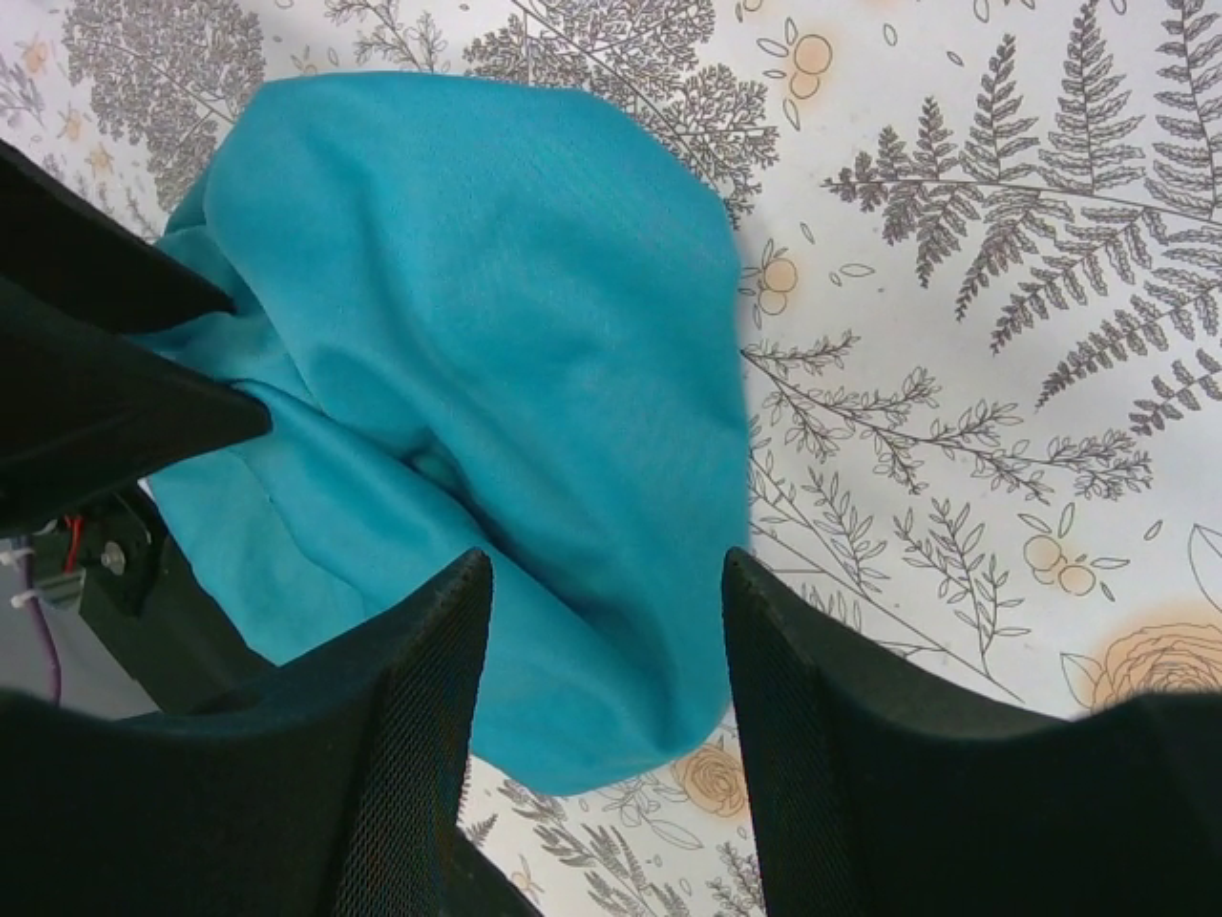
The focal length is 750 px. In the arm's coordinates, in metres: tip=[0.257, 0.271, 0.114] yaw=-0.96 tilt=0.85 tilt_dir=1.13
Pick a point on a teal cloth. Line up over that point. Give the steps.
Teal cloth: pixel (482, 281)
Spot straight below the gripper: (765, 485)
Offset right in the image ~ -0.075 m
Offset up in the image ~ 0.061 m
Image right, in the arm's axes = (cos(yaw), sin(yaw)) = (cos(-0.96), sin(-0.96)) = (0.574, -0.819)
Image up, in the arm's axes = (-sin(yaw), cos(yaw)) = (0.819, 0.574)
Move = offset right * image right + offset up * image up = -0.075 * (0.574, -0.819) + 0.061 * (0.819, 0.574) = (0.007, 0.096) m
New position = tip + move = (0.257, 0.271) + (0.007, 0.096) = (0.264, 0.367) m
Length of the move = sqrt(0.007**2 + 0.096**2) = 0.096 m
Lined up before the move (within 0.02 m)? 0.096 >= 0.02, so no
